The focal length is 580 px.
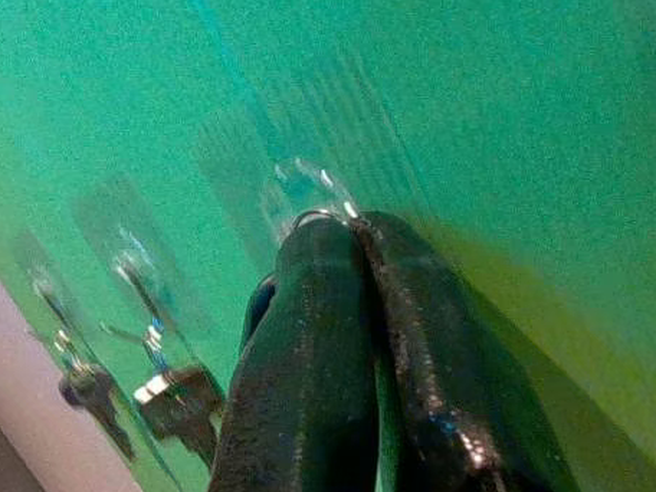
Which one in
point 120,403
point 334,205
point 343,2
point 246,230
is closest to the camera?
point 343,2

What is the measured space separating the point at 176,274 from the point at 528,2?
5.11 inches

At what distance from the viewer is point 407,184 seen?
9.9 cm

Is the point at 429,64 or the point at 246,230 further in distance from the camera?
the point at 246,230

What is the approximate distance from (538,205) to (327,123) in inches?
1.53

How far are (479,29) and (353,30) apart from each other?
0.021m

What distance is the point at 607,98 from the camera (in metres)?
0.072

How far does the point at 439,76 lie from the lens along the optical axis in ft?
0.276

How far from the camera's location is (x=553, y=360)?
0.325 feet

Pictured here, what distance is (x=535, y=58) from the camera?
7.4 centimetres

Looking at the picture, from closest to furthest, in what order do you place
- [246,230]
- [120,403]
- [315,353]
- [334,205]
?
[315,353]
[334,205]
[246,230]
[120,403]

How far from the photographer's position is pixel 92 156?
168mm

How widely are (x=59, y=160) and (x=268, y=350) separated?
0.486 ft

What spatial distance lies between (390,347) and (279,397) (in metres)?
0.020

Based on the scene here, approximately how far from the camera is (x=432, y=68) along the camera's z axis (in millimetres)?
84

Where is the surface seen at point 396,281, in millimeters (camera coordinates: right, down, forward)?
(10, 5, 85)

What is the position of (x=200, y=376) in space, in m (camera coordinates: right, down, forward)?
(-0.043, 0.043, 0.196)

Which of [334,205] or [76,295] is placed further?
[76,295]

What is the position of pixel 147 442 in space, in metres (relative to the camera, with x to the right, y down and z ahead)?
(-0.092, 0.100, 0.300)

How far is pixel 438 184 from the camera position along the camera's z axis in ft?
0.311

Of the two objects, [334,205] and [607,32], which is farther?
[334,205]

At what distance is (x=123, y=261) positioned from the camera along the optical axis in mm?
193
